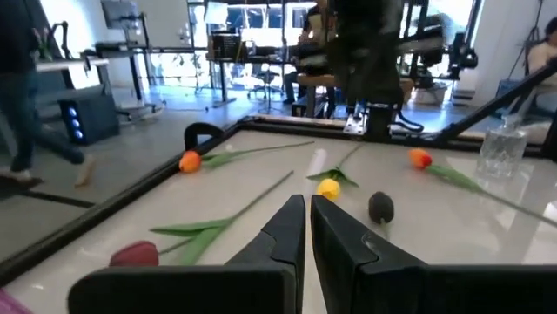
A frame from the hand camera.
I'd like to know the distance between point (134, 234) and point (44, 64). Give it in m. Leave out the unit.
3.41

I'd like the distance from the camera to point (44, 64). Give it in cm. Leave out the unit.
278

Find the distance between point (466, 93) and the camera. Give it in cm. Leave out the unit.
389

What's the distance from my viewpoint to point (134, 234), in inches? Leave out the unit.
14

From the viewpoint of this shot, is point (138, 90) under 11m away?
yes

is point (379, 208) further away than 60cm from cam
no

